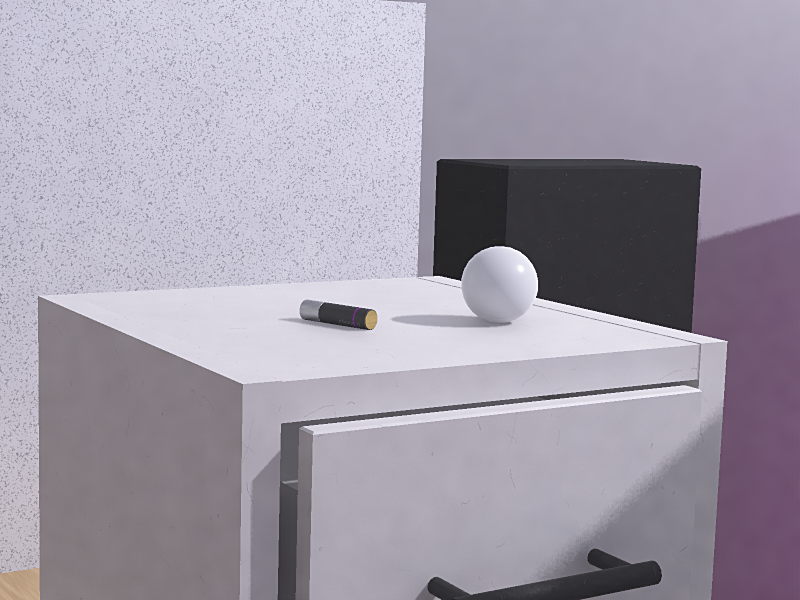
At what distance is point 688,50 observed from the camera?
9.028 feet

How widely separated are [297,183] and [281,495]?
3.024 ft

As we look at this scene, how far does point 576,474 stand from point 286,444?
268mm

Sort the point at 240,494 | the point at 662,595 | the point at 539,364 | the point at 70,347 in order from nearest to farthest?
1. the point at 240,494
2. the point at 539,364
3. the point at 662,595
4. the point at 70,347

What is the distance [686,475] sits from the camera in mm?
697

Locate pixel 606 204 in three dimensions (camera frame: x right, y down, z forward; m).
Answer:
(0.273, -0.126, 1.914)

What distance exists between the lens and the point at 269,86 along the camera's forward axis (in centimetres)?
148.1

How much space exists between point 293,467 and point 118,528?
0.638 ft

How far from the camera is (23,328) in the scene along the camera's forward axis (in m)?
1.384

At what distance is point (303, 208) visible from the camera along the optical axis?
152.1 centimetres

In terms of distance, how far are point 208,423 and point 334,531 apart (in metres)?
0.070

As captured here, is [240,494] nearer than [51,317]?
Yes

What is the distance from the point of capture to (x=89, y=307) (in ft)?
2.498

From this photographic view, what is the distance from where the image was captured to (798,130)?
2778 mm

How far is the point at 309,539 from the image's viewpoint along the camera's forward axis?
59.2 cm

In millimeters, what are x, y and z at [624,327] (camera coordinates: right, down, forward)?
(117, 14, 752)

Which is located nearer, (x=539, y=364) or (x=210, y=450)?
(x=210, y=450)
